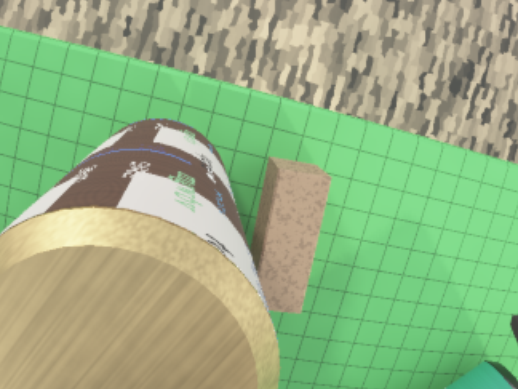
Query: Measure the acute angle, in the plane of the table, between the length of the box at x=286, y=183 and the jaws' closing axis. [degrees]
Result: 76°
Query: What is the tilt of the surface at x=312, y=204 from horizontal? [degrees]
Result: 0°
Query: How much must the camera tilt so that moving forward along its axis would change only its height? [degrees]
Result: 16°
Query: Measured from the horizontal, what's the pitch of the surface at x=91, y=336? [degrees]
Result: 0°
